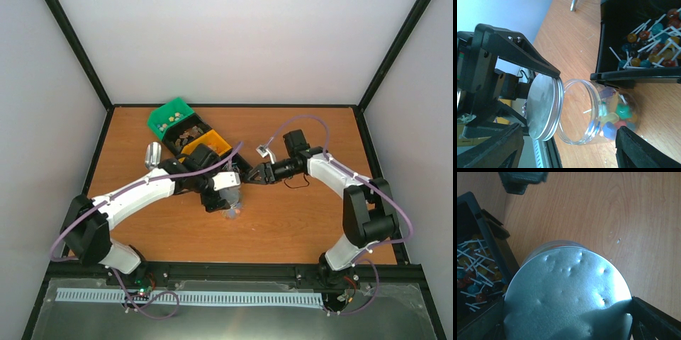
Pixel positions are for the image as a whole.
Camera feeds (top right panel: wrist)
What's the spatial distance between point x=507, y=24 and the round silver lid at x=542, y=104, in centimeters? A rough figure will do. around 61cm
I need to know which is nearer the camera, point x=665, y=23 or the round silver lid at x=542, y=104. the round silver lid at x=542, y=104
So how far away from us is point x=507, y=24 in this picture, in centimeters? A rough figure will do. around 63cm
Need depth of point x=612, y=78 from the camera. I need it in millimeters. around 157mm
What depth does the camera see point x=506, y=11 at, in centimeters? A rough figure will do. around 59cm
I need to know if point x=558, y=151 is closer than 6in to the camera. no
